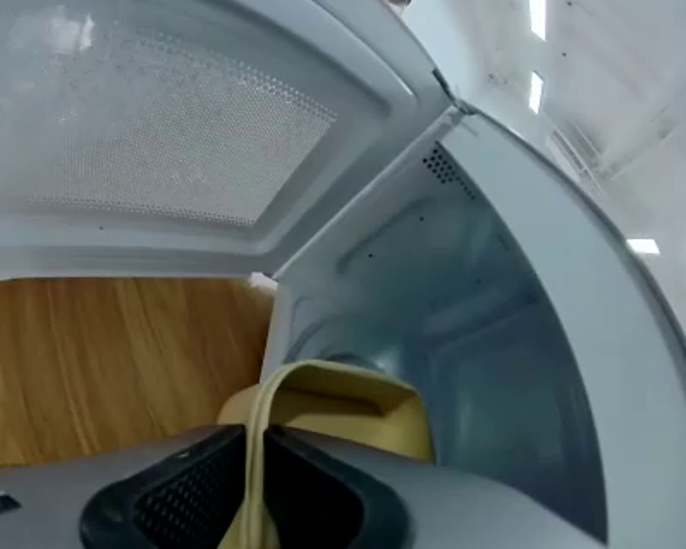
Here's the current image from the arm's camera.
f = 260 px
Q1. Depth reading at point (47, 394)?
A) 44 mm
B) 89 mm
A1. B

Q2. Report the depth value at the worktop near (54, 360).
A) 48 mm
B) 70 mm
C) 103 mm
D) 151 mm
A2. C

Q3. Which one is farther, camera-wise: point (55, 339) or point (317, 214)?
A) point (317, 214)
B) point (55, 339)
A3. A

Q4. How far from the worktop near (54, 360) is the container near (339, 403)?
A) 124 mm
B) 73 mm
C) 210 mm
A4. C

